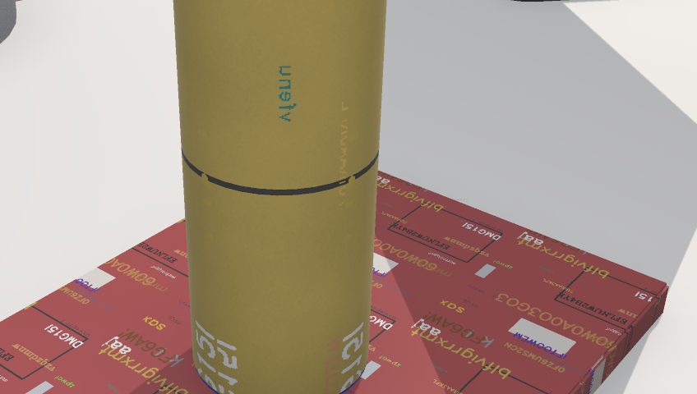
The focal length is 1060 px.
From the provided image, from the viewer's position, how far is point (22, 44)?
56.1 centimetres

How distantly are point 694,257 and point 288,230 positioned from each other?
20.1 cm

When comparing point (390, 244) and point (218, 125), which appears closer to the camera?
point (218, 125)

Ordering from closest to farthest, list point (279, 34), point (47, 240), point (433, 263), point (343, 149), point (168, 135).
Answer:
point (279, 34), point (343, 149), point (433, 263), point (47, 240), point (168, 135)

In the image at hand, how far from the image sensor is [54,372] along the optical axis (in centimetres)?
31.6

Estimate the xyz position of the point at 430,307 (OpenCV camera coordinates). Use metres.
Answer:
(0.027, 0.037, 0.350)

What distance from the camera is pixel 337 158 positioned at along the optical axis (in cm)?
26.3

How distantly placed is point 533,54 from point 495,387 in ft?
0.96

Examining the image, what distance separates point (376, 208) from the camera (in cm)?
40.3

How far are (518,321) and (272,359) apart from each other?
94 mm

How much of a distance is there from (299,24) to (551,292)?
0.16 metres

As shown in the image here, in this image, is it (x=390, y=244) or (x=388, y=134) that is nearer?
(x=390, y=244)

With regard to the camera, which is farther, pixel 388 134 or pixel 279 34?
pixel 388 134

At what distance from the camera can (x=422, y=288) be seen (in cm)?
35.9

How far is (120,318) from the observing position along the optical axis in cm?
34.0

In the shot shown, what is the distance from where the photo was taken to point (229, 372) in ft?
0.97

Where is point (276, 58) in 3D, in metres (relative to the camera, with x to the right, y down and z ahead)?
(-0.017, -0.032, 0.244)

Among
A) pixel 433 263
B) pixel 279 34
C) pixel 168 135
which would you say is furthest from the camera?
pixel 168 135

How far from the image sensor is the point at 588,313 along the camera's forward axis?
35.0 centimetres

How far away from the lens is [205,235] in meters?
0.28

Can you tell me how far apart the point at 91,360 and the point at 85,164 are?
149 millimetres

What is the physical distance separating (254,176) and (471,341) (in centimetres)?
11.0

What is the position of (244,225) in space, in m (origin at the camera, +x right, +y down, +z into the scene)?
(-0.026, 0.007, 0.268)
